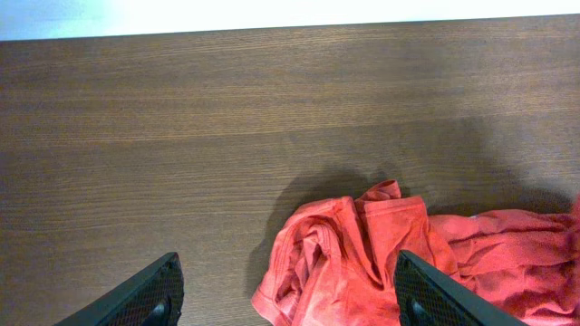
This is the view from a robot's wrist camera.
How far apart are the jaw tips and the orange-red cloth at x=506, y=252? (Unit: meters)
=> around 0.382 meters
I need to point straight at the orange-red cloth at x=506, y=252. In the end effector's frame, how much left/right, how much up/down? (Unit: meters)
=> 0.265 meters to the right / 0.183 meters down
